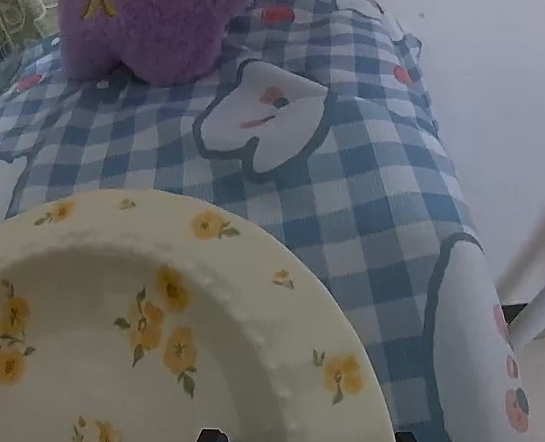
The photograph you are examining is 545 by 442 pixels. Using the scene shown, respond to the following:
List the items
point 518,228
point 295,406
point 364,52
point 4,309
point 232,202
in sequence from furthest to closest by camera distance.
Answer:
point 518,228
point 364,52
point 232,202
point 4,309
point 295,406

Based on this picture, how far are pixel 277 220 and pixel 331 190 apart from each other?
0.085 ft

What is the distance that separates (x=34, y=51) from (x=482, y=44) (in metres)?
0.404

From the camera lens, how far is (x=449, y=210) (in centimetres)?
17.1

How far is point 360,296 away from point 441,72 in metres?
0.337

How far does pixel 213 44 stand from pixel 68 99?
0.101 metres

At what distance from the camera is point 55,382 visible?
0.454 ft

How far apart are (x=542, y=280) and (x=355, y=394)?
2.639ft

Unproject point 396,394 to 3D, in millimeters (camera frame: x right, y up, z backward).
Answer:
(41, -56, -133)

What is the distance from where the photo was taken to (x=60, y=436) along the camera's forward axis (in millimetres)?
127

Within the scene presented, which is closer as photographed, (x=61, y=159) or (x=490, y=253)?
(x=61, y=159)

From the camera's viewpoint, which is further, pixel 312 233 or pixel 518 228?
pixel 518 228

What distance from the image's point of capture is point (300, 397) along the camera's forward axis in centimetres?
10.4

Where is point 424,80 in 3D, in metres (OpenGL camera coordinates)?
(0.147, 0.148, -0.417)

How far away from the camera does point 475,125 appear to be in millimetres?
459

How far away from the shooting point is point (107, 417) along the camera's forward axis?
129 millimetres

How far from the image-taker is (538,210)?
0.573 meters

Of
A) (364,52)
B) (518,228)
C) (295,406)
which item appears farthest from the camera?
(518,228)

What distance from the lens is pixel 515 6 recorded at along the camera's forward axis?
33.8 centimetres

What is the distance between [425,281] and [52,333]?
0.139 metres

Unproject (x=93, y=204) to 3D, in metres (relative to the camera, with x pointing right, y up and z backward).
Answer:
(-0.066, 0.009, -0.157)

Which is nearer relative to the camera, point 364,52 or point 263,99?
point 263,99

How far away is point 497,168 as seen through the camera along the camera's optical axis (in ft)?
1.678
